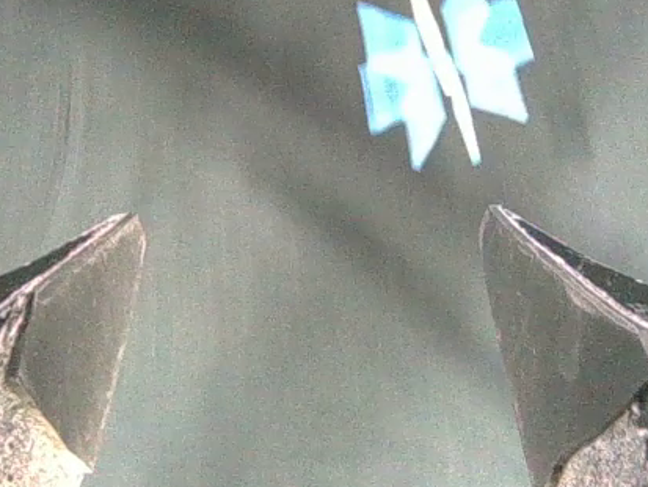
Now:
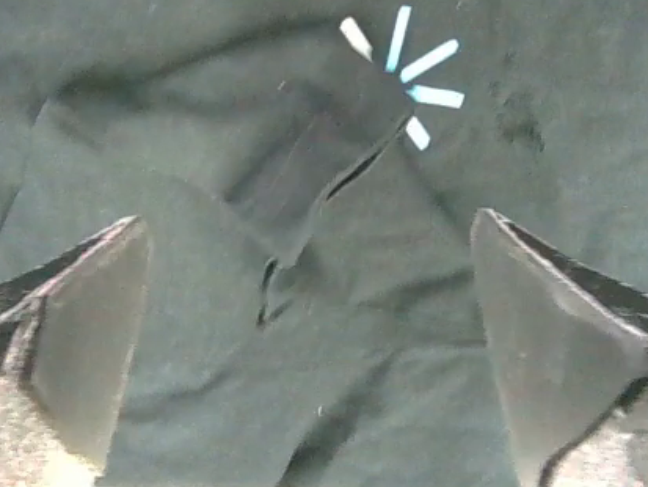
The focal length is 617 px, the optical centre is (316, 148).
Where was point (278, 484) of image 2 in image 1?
out of view
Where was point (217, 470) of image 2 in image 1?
out of view
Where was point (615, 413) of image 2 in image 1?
on the gripper
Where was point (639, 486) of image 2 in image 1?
on the gripper
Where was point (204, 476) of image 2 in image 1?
out of view
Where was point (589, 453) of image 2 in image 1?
on the gripper
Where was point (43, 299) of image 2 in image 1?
on the gripper
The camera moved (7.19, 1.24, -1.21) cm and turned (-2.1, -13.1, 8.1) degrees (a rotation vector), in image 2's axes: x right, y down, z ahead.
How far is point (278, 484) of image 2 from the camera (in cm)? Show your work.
Same point in image 1: out of view, so can't triangulate
Depth: about 30.9 cm
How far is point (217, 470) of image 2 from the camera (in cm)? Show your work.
Same point in image 1: out of view, so can't triangulate
Depth: about 30.6 cm
